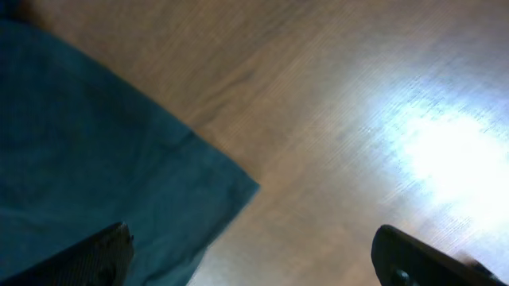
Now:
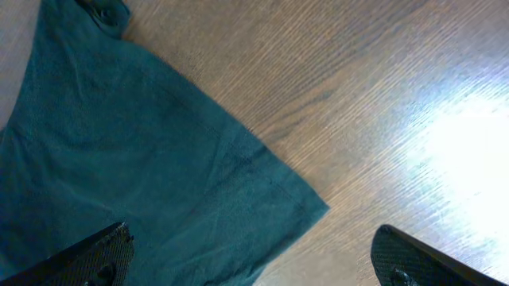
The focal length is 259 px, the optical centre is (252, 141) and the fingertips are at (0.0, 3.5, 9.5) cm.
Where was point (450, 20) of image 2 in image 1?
[352, 1]
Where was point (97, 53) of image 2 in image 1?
out of view
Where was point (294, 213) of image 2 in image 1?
[227, 195]
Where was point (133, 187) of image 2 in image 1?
[50, 189]
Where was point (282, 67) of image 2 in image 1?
[201, 49]
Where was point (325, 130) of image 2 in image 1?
[249, 111]
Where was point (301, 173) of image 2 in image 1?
[229, 155]
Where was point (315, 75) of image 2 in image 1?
[234, 56]
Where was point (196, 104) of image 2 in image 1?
[113, 92]
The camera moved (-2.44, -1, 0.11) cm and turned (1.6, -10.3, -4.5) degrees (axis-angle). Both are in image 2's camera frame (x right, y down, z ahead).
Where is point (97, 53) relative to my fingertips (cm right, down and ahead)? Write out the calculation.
In image 1: out of view, so can't triangulate
Estimated depth ≈ 26.5 cm
Right of the camera ≈ -16.0 cm
Down from the camera ≈ -9.2 cm
Offset = (right, down, depth) - fingertips = (-16.0, -9.2, 26.5) - (0.0, 3.5, 9.5) = (-16.0, -12.7, 17.0) cm
If I closed now, would that point be between the fingertips? no
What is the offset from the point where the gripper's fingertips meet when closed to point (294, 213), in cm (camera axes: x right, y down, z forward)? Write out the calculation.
In image 1: (227, 195)
Lens distortion: small
With the camera's turn undone = (227, 195) rotated by (-1.6, 10.3, 4.5) degrees = (269, 202)
Shift in x = 269 - 294 = -25 px
Pixels from centre = 269 - 252 = 17 px
Depth = (focal length * move right - pixels from centre * move ahead) / shift = (259 * (-2.44) - 17 * 0.11) / (-25) = (-631.96 - 1.87) / (-25) = -633.83 / (-25) = 25.4 cm
Right of the camera = (x - centre x) * depth / focal length = (294 - 252) * 25.4 / 259 = 4.1 cm
Down from the camera = (y - centre y) * depth / focal length = (213 - 141) * 25.4 / 259 = 7.1 cm
Offset = (right, down, depth) - fingertips = (4.1, 7.1, 25.4) - (0.0, 3.5, 9.5) = (4.1, 3.6, 15.9) cm
If I closed now, would that point be between the fingertips? no
